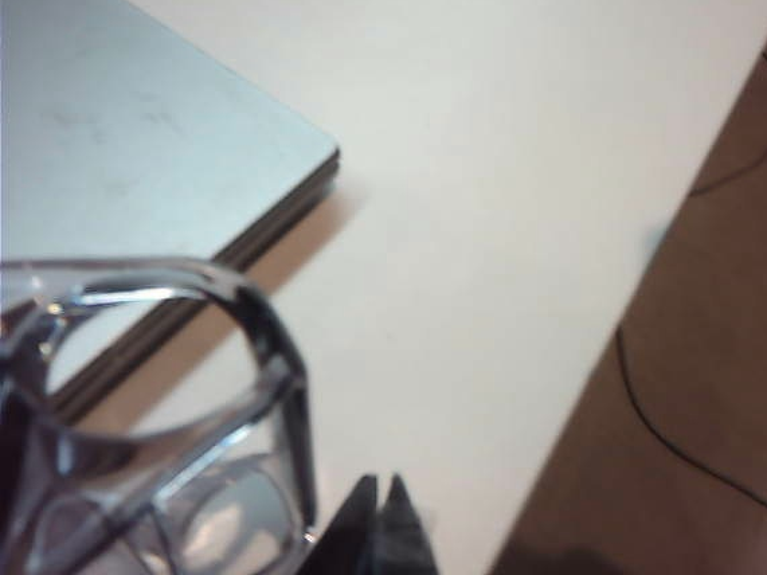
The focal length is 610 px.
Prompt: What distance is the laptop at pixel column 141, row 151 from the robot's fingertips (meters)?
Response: around 0.134 metres

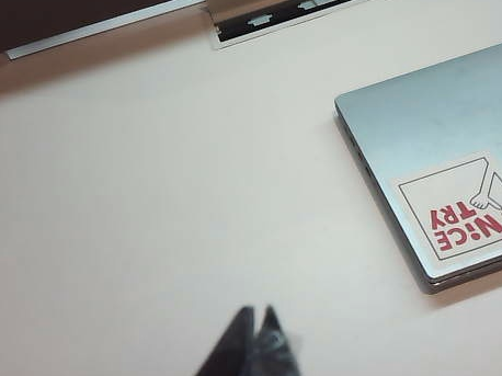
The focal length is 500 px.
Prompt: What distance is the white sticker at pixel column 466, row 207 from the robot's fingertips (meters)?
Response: around 0.320 metres

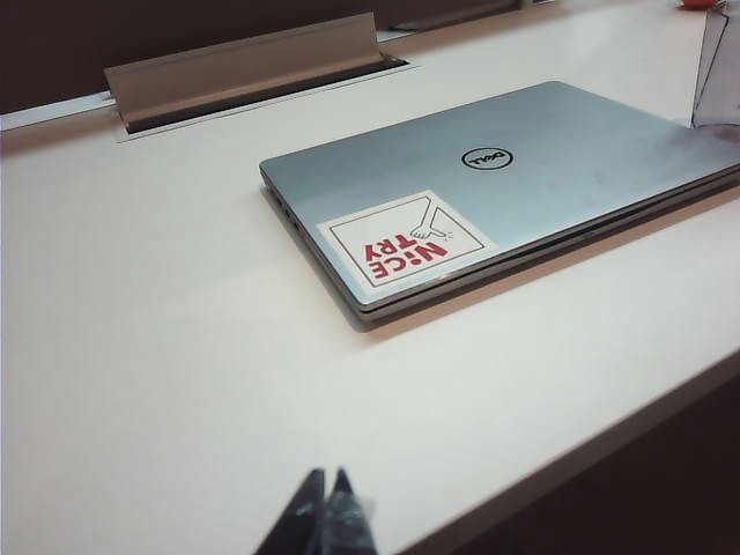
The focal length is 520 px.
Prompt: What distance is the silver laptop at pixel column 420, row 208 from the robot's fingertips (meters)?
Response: around 0.292 metres

